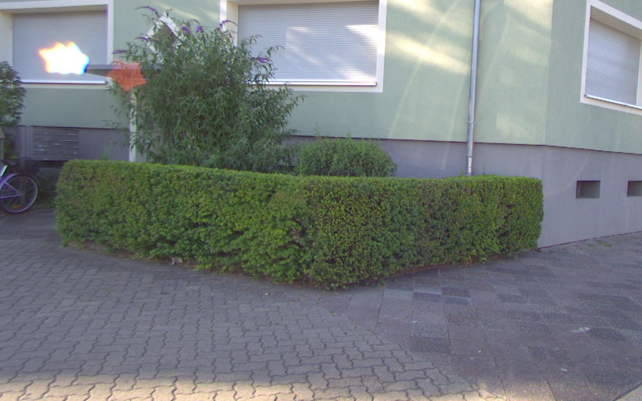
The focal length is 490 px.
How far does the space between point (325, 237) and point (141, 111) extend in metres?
3.55

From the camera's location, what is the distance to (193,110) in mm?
6238

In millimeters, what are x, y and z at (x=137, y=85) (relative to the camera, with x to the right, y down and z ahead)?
(-2330, -1424, 6520)

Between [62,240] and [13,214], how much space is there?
105 inches

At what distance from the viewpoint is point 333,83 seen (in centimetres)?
845

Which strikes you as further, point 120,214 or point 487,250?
point 487,250

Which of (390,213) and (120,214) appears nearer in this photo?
(390,213)

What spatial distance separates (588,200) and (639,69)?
3493 mm

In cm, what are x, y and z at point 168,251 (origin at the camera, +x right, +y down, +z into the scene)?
(-164, 53, 559)

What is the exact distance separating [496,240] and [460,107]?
7.71 ft

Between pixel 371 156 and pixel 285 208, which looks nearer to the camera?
pixel 285 208

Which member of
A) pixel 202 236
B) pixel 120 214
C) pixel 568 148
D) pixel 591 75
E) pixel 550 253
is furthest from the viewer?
pixel 591 75

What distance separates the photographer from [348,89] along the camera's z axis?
328 inches

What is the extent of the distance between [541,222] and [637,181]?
438 cm

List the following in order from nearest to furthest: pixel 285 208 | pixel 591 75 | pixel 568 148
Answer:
pixel 285 208 < pixel 568 148 < pixel 591 75

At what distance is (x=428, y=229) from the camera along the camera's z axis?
5.67 m

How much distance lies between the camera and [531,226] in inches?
270

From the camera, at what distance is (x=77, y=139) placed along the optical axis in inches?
389

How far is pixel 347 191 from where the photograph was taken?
16.0 feet

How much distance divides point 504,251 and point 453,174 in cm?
129

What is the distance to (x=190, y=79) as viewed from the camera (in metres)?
6.17

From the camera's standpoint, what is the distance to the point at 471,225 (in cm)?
606

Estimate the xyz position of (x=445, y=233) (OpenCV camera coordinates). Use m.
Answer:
(1.67, 0.42, 6.40)
